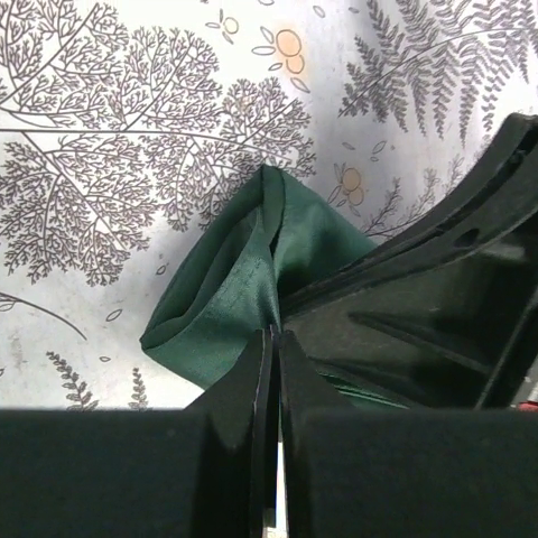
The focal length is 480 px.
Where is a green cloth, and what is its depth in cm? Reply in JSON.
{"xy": [279, 241], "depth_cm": 16.6}
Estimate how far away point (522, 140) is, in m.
0.153
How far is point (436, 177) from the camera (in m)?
0.237
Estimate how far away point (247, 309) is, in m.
0.152
